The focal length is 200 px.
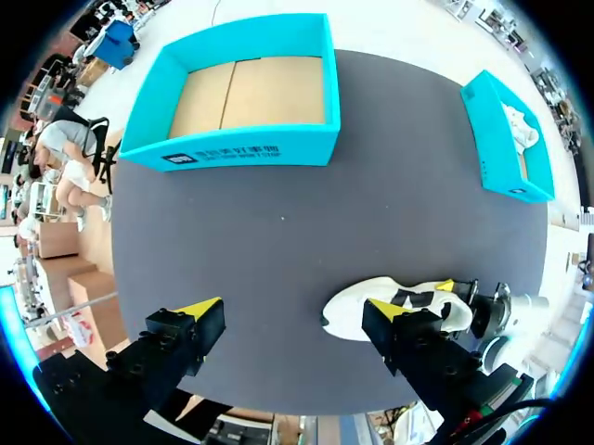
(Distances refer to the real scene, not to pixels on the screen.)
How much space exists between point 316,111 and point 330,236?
0.799 feet

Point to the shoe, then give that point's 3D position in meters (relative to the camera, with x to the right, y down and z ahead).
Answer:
[349,311], at (0.087, 0.137, 0.287)

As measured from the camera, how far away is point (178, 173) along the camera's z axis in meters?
0.361

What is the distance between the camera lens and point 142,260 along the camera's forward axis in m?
0.375

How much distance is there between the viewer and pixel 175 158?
28.4 cm

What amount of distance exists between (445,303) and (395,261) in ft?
0.491

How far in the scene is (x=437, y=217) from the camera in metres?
0.327

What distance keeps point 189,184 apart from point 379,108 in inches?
16.77

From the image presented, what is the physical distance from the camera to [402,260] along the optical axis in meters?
0.335

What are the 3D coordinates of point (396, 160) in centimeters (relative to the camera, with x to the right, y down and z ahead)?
(19.8, -12.9, 33.1)

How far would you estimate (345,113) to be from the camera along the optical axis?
335 mm

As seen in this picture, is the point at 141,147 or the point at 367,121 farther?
the point at 367,121

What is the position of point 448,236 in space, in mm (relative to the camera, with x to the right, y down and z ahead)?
(328, 21, 326)

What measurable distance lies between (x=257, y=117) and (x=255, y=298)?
357 mm

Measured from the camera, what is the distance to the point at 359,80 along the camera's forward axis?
33.0 cm

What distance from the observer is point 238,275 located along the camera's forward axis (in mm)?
357

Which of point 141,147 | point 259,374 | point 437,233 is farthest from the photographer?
point 259,374

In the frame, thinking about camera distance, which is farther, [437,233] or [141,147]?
[437,233]
